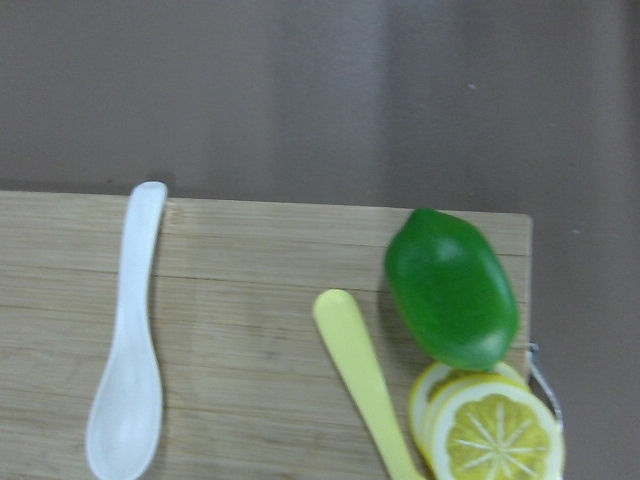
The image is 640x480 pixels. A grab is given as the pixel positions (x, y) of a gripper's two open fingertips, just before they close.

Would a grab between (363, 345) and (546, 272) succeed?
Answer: Yes

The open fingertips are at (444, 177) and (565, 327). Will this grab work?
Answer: No

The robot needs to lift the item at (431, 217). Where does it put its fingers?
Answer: [[373, 314], [515, 257]]

